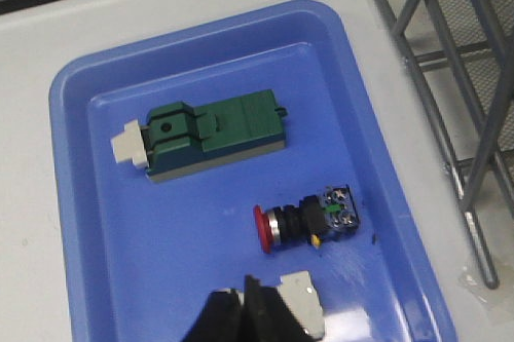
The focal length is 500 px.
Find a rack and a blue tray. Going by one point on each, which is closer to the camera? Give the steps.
Rack: at (501, 33), depth ≈ 28.1 cm
Blue tray: at (149, 247), depth ≈ 41.2 cm
Depths: 28.1 < 41.2
Answer: rack
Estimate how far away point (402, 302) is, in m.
0.37
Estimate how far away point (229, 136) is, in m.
0.40
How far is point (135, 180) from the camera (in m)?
0.43
